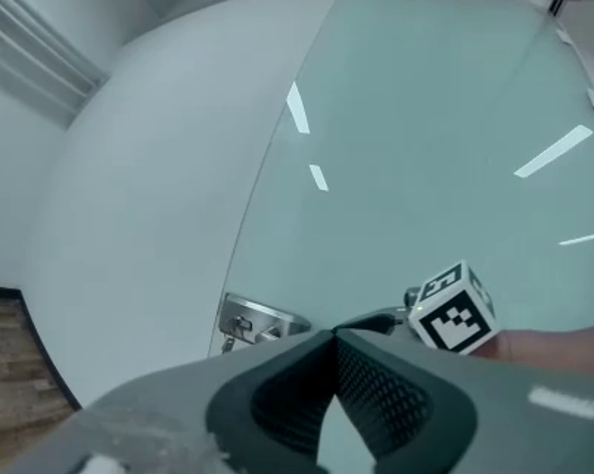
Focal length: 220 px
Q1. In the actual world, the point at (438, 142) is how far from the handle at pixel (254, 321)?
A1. Approximately 51.2 cm.

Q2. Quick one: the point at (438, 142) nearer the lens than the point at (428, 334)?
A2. No.

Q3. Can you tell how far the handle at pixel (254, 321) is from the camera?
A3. Approximately 41.2 cm.

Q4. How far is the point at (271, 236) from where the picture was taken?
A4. Approximately 44.6 cm.

